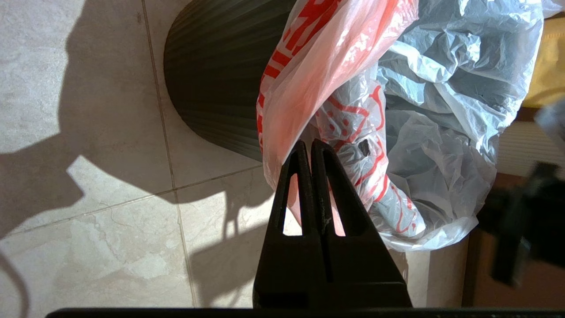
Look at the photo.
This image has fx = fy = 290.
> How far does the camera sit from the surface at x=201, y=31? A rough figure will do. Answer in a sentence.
The range from the camera to the surface at x=201, y=31 is 26 centimeters.
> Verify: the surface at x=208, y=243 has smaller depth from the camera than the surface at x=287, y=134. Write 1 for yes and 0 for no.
0
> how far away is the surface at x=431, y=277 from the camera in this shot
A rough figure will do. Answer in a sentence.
The distance between the lens and the surface at x=431, y=277 is 97 centimeters.
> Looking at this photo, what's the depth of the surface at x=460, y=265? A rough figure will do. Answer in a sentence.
From the viewpoint of this photo, the surface at x=460, y=265 is 115 centimeters away.
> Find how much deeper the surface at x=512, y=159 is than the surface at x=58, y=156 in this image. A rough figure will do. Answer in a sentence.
With the surface at x=58, y=156 set to zero depth, the surface at x=512, y=159 sits at 47 centimeters.
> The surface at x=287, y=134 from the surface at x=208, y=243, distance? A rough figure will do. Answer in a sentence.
The segment joining the surface at x=287, y=134 and the surface at x=208, y=243 has a length of 32 centimeters.
